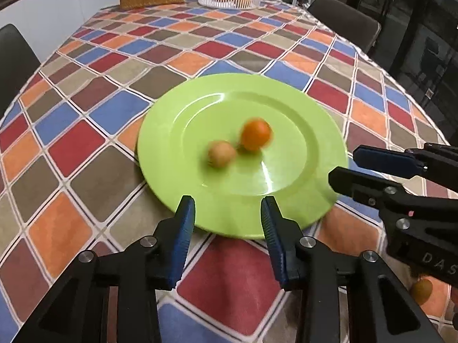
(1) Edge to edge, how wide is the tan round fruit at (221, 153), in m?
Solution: My estimate is 0.026 m.
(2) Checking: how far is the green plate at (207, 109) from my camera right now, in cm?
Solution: The green plate at (207, 109) sits about 25.7 cm away.
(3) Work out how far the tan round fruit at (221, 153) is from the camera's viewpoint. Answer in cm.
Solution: Depth: 19.0 cm.
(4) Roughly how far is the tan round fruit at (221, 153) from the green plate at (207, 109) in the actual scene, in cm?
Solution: Close to 8.7 cm.
